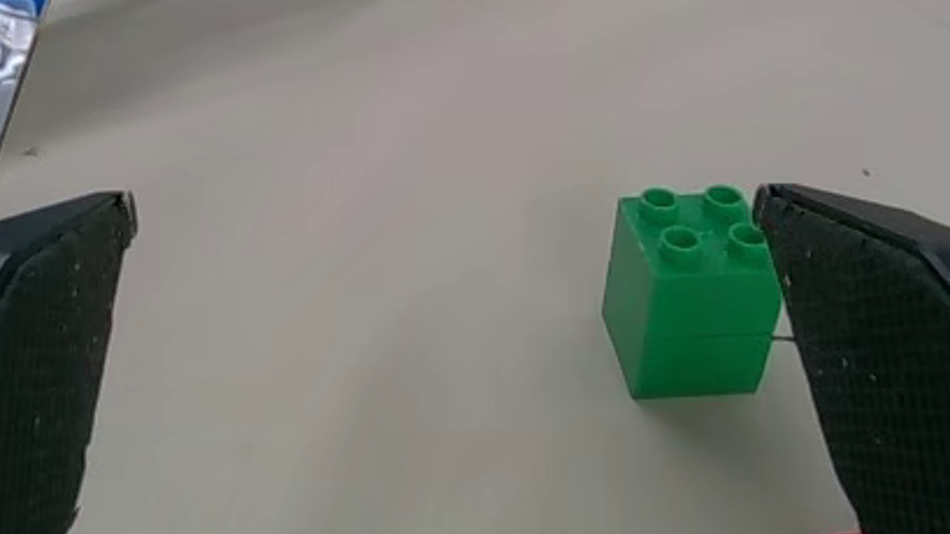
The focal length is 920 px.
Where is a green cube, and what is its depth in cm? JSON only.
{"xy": [691, 307], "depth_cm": 20.5}
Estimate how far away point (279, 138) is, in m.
0.318
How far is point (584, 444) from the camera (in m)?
0.207
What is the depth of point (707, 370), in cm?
21.5
